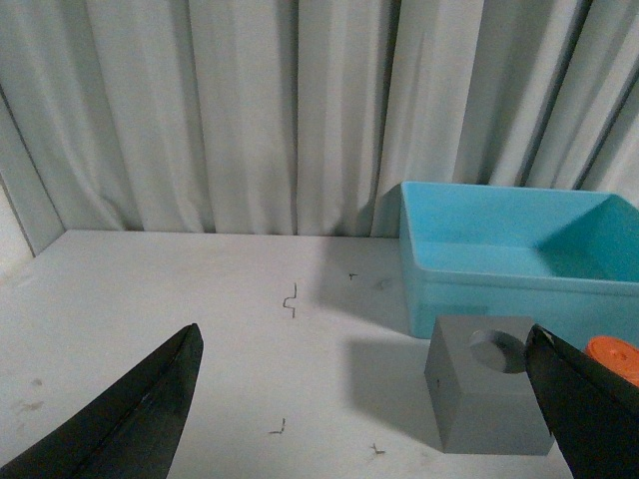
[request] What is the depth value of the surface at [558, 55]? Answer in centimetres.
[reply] The camera is 49.9 centimetres from the surface at [558, 55].
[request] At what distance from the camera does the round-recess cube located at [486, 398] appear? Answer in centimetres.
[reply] 30.4 centimetres, roughly.
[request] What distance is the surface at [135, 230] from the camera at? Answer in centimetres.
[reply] Roughly 66.6 centimetres.
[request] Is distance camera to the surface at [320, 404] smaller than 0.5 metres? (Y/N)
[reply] Y
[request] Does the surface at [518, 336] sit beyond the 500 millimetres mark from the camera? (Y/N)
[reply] N
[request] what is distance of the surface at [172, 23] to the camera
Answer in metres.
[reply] Approximately 0.489 metres.
